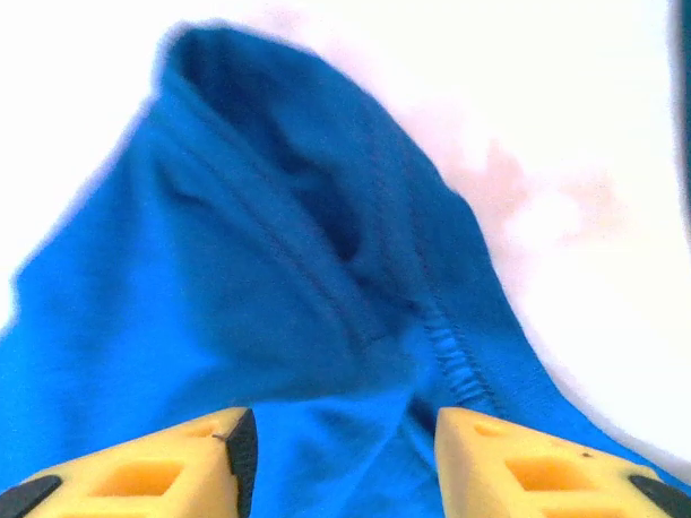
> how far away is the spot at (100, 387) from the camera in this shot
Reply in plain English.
The camera is 5.1 inches from the spot at (100, 387).
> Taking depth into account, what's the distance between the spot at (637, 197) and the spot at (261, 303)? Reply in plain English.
approx 4.0 inches
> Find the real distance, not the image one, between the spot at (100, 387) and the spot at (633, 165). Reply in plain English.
roughly 6.3 inches
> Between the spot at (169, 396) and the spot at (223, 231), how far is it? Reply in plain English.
Close to 2.0 inches.
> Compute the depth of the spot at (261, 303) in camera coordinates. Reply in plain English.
That's 4.7 inches.
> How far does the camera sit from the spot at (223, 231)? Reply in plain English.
It's 4.7 inches away.
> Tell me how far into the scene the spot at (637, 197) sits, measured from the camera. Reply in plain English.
Estimated at 4.5 inches.
